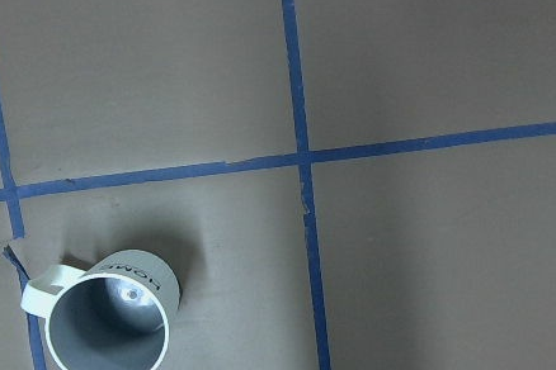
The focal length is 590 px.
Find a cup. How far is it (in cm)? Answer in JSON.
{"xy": [108, 312], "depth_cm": 49.4}
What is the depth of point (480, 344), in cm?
50.4
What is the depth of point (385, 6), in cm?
46.4
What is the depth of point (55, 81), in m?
0.467
